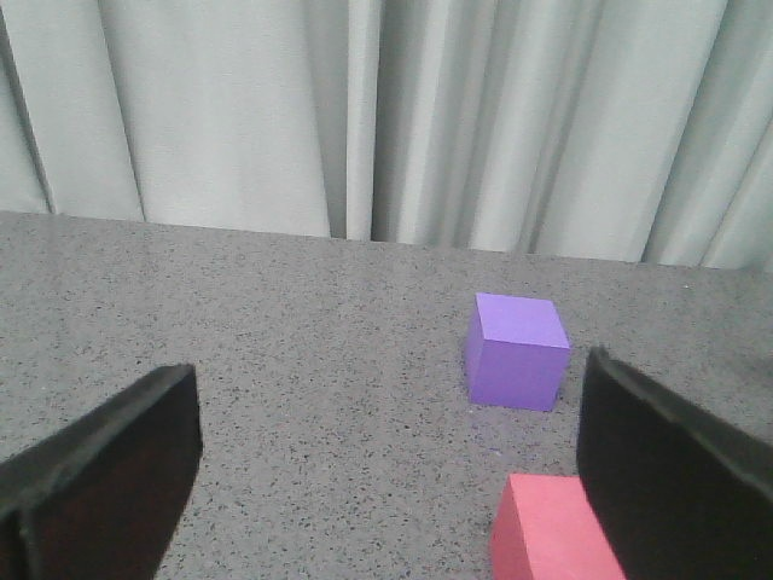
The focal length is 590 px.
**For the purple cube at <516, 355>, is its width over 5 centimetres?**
Yes

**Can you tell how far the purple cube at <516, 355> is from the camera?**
Depth: 41.7 centimetres.

